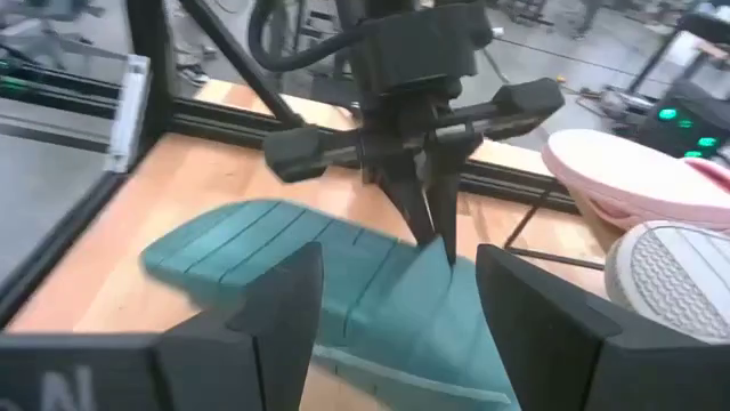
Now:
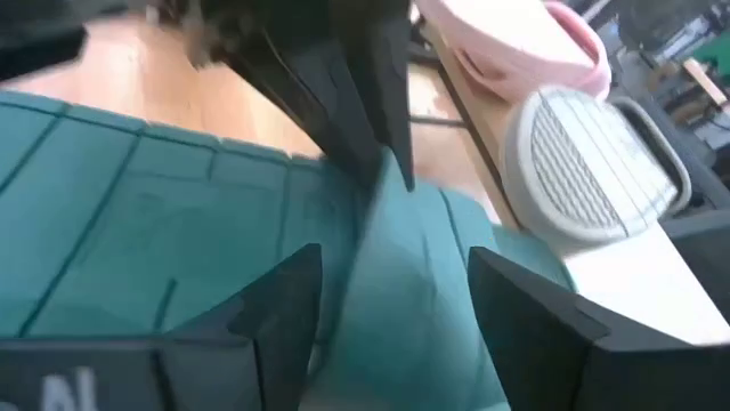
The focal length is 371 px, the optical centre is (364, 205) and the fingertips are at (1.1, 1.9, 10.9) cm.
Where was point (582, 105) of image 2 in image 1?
[702, 237]
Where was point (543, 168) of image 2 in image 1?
[642, 280]
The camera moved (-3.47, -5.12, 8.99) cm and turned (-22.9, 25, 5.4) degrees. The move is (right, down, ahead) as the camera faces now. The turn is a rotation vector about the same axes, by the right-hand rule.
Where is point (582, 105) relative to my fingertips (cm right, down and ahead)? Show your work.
In image 1: (702, 237)
Lens distortion: small
Corrected for the turn = (702, 237) rotated by (22.9, -25, -5.4) degrees = (484, 73)
Parallax in x = 484 − 582 = -98 px
Pixels from centre = 484 − 364 = 120 px
Depth = (focal length × move right − pixels from centre × move ahead) / parallax = (371 × (-3.47) − 120 × 8.99) / (-98) = (-1287.37 − 1078.8) / (-98) = -2366.17 / (-98) = 24.1 cm
Right of the camera ≈ 14.3 cm
Down from the camera ≈ -6.6 cm
From the fingertips = (right, down, depth) − fingertips = (14.3, -6.6, 24.1) − (1.1, 1.9, 10.9) = (13.2, -8.5, 13.2) cm
Between the fingers? no
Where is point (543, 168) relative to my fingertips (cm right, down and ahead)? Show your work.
In image 1: (642, 280)
Lens distortion: small
Corrected for the turn = (642, 280) rotated by (22.9, -25, -5.4) degrees = (441, 112)
Parallax in x = 441 − 543 = -102 px
Pixels from centre = 441 − 364 = 77 px
Depth = (focal length × move right − pixels from centre × move ahead) / parallax = (371 × (-3.47) − 77 × 8.99) / (-102) = (-1287.37 − 692.23) / (-102) = -1979.6 / (-102) = 19.4 cm
Right of the camera = (x − centre x) × depth / focal length = (543 − 364) × 19.4 / 371 = 9.4 cm
Down from the camera = (y − centre y) × depth / focal length = (168 − 205) × 19.4 / 371 = -1.9 cm
From the fingertips = (right, down, depth) − fingertips = (9.4, -1.9, 19.4) − (1.1, 1.9, 10.9) = (8.3, -3.8, 8.5) cm
Between the fingers? no
